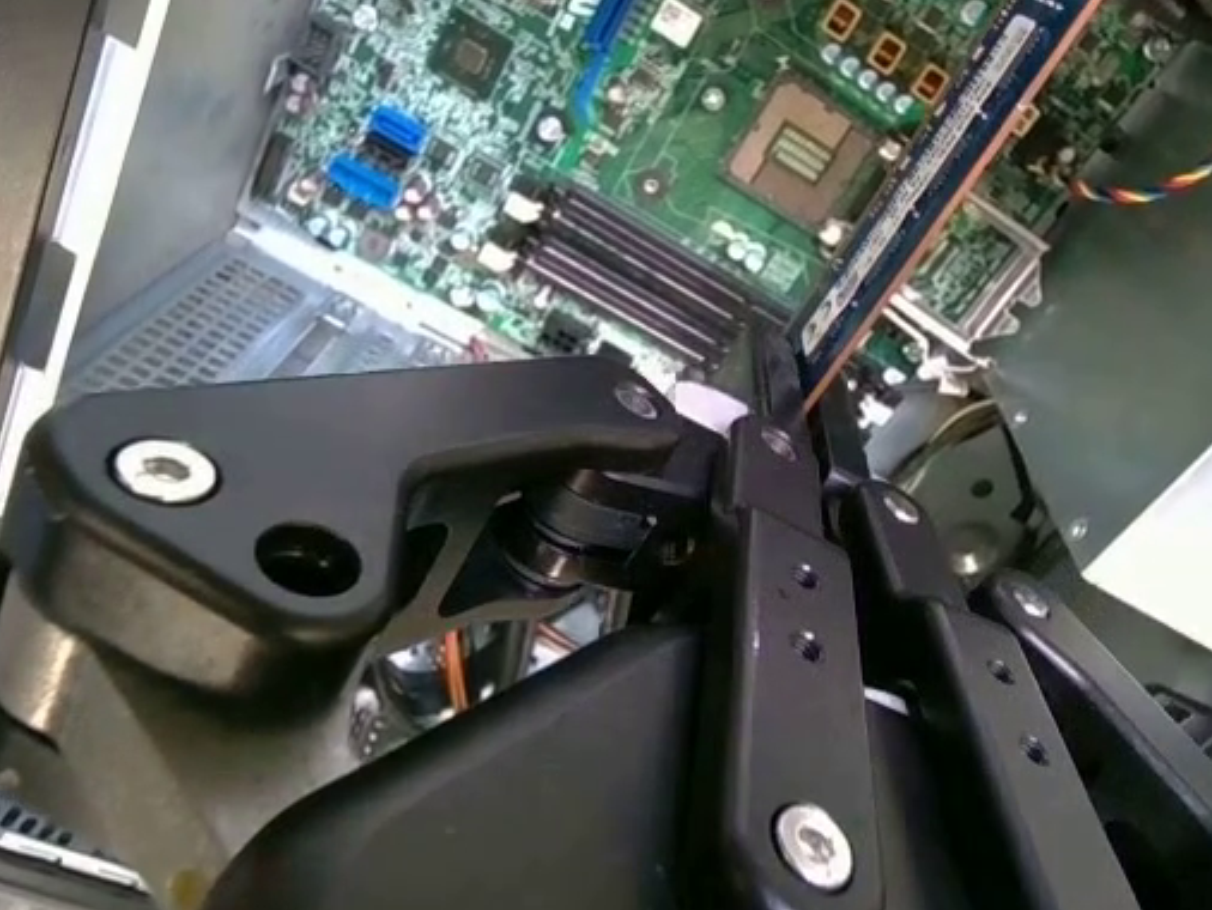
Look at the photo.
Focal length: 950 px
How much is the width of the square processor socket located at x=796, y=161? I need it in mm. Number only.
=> 41
